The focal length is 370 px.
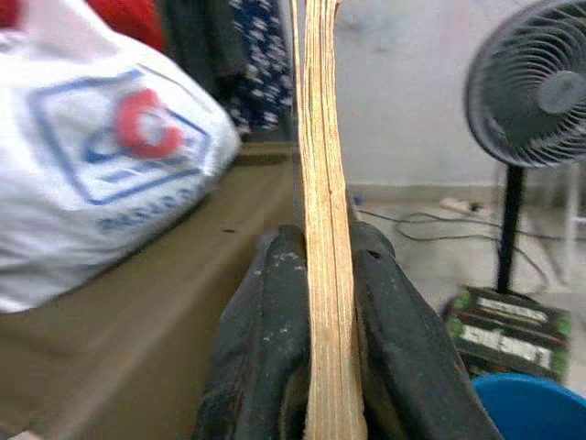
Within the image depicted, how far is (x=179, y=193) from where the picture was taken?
1.214ft

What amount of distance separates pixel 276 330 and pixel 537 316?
1.01 metres

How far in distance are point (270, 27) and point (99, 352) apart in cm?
119.4

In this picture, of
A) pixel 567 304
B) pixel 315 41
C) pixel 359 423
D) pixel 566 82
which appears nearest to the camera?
pixel 359 423

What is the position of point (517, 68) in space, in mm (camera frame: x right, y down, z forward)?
(357, -243, 594)

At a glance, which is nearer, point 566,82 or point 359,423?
point 359,423

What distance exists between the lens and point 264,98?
3.622 feet

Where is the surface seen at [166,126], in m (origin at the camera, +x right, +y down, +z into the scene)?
(-0.118, -0.087, 0.345)

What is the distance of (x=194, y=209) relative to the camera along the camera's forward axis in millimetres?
390

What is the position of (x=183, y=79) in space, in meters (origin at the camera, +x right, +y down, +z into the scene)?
(-0.132, -0.168, 0.444)

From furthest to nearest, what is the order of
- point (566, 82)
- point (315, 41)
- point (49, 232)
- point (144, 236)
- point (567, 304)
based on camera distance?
point (567, 304) → point (566, 82) → point (144, 236) → point (49, 232) → point (315, 41)

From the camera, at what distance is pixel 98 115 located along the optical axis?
0.31m

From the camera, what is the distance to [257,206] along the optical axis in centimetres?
34.7

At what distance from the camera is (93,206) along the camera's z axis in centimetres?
30.4

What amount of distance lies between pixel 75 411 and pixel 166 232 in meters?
0.18

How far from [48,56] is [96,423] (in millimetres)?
283

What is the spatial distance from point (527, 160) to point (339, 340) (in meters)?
0.72

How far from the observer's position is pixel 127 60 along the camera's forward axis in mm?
321

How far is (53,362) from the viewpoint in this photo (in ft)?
0.75

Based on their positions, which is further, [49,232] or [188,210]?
[188,210]

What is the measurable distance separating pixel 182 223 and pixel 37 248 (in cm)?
11.9

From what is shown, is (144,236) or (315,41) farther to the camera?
(144,236)

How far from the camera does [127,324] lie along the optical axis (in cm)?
24.3
